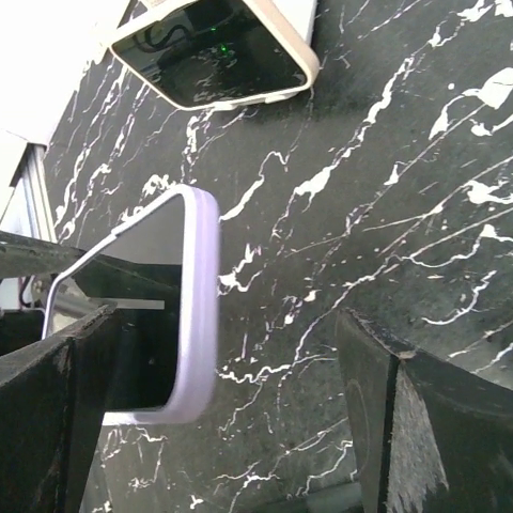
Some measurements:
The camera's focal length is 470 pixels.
With 0.07 metres more along my pointing direction, would I still be short of the phone seen at <217, 52>? Yes or no? Answer: yes
Verify: TCP axis passes within 0.022 metres of the phone seen at <217, 52>. Yes or no? Answer: yes
